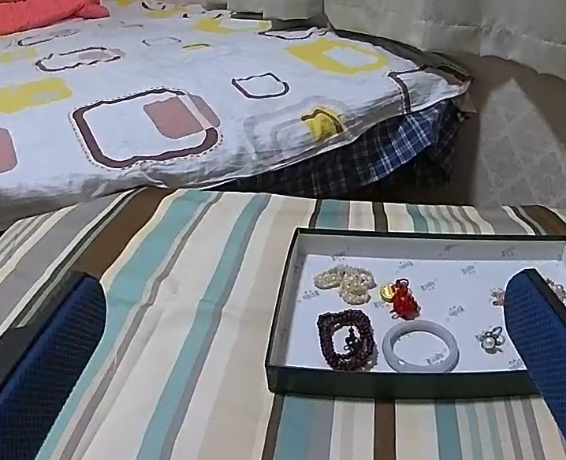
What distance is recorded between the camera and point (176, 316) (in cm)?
46.9

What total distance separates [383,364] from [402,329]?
4.4cm

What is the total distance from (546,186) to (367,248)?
770 mm

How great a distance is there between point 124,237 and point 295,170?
430mm

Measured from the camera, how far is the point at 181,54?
1.21 meters

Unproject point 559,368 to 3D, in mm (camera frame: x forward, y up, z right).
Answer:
(87, -31, 56)

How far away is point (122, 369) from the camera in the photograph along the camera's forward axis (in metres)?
0.41

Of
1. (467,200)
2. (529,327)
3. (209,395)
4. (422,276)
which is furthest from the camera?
(467,200)

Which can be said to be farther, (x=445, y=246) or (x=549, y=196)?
(x=549, y=196)

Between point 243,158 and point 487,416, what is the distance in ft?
2.04

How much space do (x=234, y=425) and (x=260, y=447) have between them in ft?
0.10

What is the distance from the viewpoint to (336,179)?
3.398 feet

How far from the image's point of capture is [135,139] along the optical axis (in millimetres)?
800

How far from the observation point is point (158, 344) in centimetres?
43.8

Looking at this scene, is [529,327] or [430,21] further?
[430,21]

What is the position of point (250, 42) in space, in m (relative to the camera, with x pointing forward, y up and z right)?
(1.305, 0.529, -0.097)

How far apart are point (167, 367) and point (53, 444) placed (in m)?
0.13

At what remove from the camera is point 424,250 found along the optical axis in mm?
540

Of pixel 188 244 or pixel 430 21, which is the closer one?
pixel 188 244

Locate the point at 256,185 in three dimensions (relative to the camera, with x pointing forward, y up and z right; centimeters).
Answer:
(89.3, 8.2, -4.9)

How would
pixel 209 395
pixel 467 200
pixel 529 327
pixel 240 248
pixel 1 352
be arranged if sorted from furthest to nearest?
pixel 467 200
pixel 240 248
pixel 209 395
pixel 529 327
pixel 1 352

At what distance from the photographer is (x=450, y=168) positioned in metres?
1.28

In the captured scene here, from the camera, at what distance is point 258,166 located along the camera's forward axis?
2.850ft
